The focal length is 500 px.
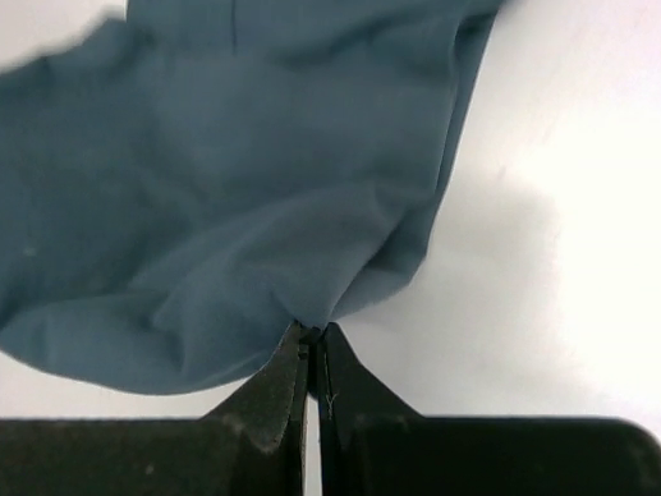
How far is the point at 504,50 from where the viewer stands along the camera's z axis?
0.830 feet

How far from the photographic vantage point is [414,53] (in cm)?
25.9

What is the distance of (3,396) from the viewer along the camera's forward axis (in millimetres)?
381

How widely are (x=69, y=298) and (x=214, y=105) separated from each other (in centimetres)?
13.9

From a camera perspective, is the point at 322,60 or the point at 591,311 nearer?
the point at 591,311

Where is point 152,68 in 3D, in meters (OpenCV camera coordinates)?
(-0.114, -0.115, 0.320)

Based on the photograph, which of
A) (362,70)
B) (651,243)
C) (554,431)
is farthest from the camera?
(362,70)

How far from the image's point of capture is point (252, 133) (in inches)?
11.27

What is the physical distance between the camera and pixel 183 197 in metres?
0.30

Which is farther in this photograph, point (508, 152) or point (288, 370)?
point (508, 152)

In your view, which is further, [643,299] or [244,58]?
[244,58]

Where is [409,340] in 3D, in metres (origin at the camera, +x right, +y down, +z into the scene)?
(0.043, 0.050, 0.272)

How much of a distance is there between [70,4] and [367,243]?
0.942 feet

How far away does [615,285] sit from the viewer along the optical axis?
0.24 metres

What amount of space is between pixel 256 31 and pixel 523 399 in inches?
9.73

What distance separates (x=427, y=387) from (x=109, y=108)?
262 mm

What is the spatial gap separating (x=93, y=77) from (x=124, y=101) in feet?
0.10

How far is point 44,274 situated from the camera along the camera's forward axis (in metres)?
0.28

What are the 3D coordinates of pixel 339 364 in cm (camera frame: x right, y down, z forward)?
(0.2, 2.5, 10.6)

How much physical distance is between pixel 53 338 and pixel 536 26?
0.959 feet

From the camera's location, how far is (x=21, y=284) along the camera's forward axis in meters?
0.28

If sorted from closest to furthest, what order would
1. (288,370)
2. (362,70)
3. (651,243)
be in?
(288,370)
(651,243)
(362,70)

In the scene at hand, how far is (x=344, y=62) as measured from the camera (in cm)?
27.5
